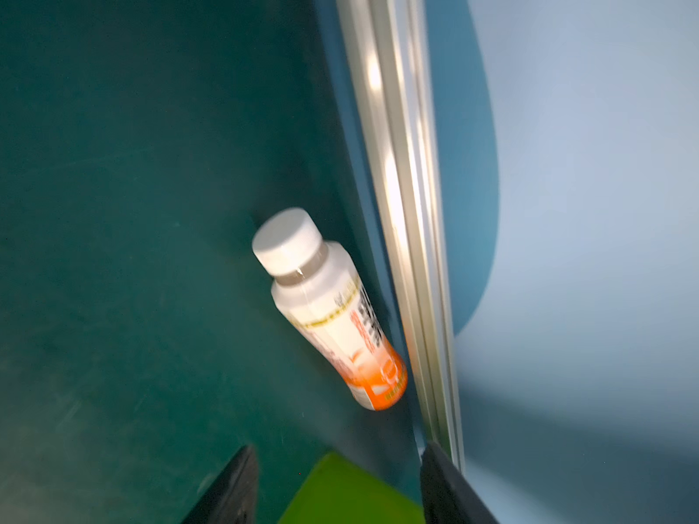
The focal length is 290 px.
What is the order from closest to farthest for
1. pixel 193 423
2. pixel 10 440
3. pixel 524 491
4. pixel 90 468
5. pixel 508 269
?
pixel 10 440 < pixel 90 468 < pixel 193 423 < pixel 508 269 < pixel 524 491

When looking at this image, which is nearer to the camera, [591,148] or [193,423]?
[591,148]

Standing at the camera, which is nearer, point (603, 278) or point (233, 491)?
point (233, 491)

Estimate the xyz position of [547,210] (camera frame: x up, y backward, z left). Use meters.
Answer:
(0.027, -0.179, -0.115)

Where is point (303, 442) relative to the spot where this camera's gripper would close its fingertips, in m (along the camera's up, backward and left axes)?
(-0.097, -0.168, 0.038)

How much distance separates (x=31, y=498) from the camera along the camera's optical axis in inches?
4.74

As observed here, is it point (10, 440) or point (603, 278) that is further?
point (603, 278)

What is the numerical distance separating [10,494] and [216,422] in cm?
9.5

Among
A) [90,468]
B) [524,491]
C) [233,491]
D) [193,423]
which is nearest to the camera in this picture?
[233,491]

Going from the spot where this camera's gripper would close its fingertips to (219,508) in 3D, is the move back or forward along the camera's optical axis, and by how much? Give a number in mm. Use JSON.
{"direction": "back", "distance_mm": 27}

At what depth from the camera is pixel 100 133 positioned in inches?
5.23

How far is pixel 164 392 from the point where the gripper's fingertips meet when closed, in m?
0.127

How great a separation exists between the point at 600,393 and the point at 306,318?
8.79 inches

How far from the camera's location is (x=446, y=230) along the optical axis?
0.229 metres

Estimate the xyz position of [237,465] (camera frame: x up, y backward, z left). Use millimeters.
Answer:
(-54, -77, 32)

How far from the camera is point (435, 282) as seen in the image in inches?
8.29

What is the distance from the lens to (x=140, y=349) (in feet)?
0.495

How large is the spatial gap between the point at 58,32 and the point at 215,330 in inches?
5.71

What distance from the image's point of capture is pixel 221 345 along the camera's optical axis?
0.612 feet

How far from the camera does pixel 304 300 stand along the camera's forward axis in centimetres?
17.5

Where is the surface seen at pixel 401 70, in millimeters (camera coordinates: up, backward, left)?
(83, -147, -24)

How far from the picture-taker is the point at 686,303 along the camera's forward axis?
160 mm

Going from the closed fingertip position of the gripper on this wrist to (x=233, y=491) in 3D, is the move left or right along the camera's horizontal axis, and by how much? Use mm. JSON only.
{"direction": "left", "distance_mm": 24}

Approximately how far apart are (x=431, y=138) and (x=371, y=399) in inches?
7.83

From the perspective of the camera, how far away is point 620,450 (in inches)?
9.08

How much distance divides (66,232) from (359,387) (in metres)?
0.213

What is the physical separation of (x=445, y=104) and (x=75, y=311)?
220 millimetres
